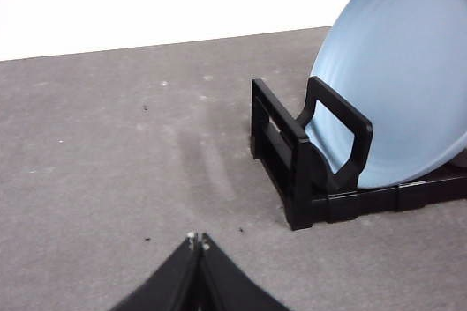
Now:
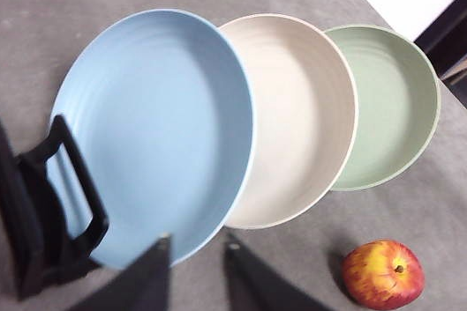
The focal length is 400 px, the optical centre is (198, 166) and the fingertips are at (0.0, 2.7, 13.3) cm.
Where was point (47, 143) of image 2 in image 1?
[304, 111]
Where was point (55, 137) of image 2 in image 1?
[311, 98]
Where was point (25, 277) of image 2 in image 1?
[294, 190]
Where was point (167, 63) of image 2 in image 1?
[411, 3]
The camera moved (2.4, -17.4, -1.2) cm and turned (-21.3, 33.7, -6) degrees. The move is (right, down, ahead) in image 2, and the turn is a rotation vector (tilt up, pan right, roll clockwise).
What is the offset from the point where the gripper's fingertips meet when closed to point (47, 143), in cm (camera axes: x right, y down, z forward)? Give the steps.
Match in image 1: (304, 111)
Lens distortion: small
Without the rotation = (304, 111) rotated by (21.3, -33.7, 6) degrees = (72, -64)
Shift in y = -64 - 143 = -207 px
Pixels from centre = -64 - 166 = -230 px
Depth = (focal length * move down - pixels from centre * move ahead) / shift = (400 * (-17.4) - (-230) * (-1.2)) / (-207) = (-6960 - 276) / (-207) = -7236 / (-207) = 35.0 cm
Right of the camera = (x - centre x) * depth / focal length = (47 - 198) * 35.0 / 400 = -13.2 cm
Down from the camera = (y - centre y) * depth / focal length = (143 - 166) * 35.0 / 400 = -2.0 cm
Offset = (right, down, depth) - fingertips = (-13.2, -2.0, 35.0) - (0.0, 2.7, 13.3) = (-13.2, -4.7, 21.7) cm
Between the fingers? no
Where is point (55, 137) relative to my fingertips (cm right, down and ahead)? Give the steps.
Match in image 1: (311, 98)
Lens distortion: small
Without the rotation = (311, 98) rotated by (21.3, -33.7, 6) degrees = (82, -78)
Shift in y = -78 - 137 = -215 px
Pixels from centre = -78 - 166 = -244 px
Depth = (focal length * move down - pixels from centre * move ahead) / shift = (400 * (-17.4) - (-244) * (-1.2)) / (-215) = (-6960 - 292.8) / (-215) = -7252.8 / (-215) = 33.7 cm
Right of the camera = (x - centre x) * depth / focal length = (55 - 198) * 33.7 / 400 = -12.0 cm
Down from the camera = (y - centre y) * depth / focal length = (137 - 166) * 33.7 / 400 = -2.4 cm
Offset = (right, down, depth) - fingertips = (-12.0, -2.4, 33.7) - (0.0, 2.7, 13.3) = (-12.0, -5.1, 20.4) cm
Between the fingers? no
